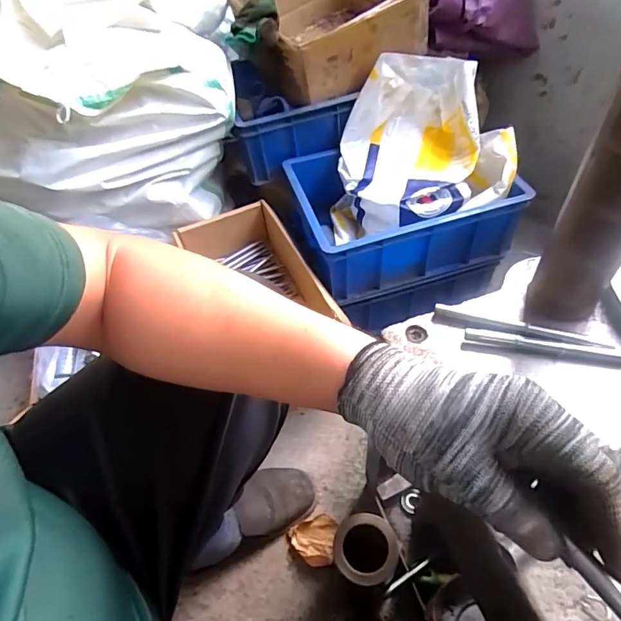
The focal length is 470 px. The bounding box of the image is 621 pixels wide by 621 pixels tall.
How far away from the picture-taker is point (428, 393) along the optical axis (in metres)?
0.259

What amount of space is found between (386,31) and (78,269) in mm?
762

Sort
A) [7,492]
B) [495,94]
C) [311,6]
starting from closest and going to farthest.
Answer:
[7,492] < [311,6] < [495,94]

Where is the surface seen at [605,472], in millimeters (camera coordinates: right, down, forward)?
(140, 76, 222)

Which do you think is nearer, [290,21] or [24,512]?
[24,512]

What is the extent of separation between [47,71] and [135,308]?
579mm

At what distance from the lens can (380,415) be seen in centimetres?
26.7

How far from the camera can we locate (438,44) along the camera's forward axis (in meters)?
1.041

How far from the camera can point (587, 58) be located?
1.022 meters

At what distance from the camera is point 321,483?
0.816m

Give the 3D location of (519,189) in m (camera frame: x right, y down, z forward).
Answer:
(0.367, -0.213, 0.826)

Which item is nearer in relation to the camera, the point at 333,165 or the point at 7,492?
the point at 7,492

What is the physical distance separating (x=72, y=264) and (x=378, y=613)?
62.4 centimetres

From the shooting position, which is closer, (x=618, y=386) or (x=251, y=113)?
(x=618, y=386)

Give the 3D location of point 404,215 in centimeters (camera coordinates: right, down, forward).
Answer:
(17.5, -17.7, 87.1)

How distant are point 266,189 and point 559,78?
2.388ft

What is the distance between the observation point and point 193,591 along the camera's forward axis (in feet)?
2.394

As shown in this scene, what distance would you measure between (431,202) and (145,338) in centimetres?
66.1

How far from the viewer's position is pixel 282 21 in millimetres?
1041

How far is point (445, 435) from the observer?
0.797 feet

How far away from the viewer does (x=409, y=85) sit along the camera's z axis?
2.893ft

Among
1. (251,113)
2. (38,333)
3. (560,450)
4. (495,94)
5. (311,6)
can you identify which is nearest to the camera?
(560,450)

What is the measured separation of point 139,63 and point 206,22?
8.58 inches
